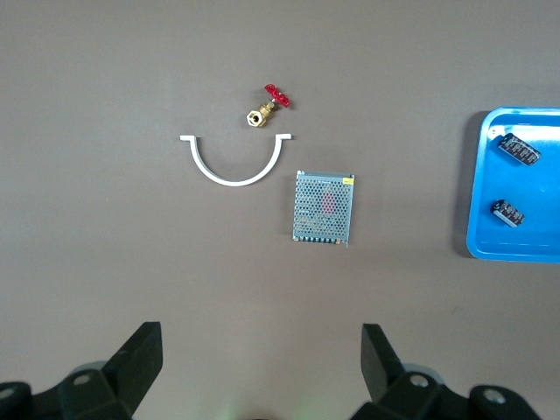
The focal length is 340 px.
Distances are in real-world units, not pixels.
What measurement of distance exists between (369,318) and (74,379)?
0.62 metres

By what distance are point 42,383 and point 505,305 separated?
0.97 metres

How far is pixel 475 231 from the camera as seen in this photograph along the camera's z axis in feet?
1.93

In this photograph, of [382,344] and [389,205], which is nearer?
[382,344]

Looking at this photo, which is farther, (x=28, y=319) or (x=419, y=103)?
(x=28, y=319)

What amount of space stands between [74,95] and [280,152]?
1.300 feet

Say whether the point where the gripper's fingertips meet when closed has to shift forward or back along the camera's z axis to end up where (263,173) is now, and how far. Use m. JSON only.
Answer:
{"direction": "forward", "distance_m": 0.443}

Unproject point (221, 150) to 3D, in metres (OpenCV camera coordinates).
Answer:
(-0.112, -0.116, 0.625)

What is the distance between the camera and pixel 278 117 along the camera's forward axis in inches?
23.99

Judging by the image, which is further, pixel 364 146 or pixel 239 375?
pixel 239 375

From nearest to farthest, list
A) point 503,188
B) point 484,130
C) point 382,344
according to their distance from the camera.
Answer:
1. point 382,344
2. point 484,130
3. point 503,188

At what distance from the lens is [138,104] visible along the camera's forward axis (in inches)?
24.39

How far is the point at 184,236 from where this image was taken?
657 mm

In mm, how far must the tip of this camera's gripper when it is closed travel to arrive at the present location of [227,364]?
598

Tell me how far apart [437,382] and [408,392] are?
0.01 meters

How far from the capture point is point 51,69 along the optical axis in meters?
0.62

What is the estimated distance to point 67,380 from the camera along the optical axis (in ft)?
0.34

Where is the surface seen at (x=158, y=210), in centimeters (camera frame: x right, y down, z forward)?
(-23.8, -0.6, 65.1)

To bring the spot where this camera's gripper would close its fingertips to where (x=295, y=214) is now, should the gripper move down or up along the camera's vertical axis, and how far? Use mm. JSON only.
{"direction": "up", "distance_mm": 60}

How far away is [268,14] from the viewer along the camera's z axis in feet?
1.91

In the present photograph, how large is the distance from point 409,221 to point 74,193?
64.1 cm

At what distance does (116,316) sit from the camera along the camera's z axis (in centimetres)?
69.4

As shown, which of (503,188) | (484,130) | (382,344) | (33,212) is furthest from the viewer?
(33,212)

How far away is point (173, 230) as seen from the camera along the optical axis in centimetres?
65.6

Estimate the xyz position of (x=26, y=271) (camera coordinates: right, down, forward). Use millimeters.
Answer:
(-524, 119, 688)

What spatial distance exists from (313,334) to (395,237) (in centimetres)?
25.1

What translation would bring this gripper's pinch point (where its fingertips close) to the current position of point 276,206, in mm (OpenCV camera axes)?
(-2, -76, 472)
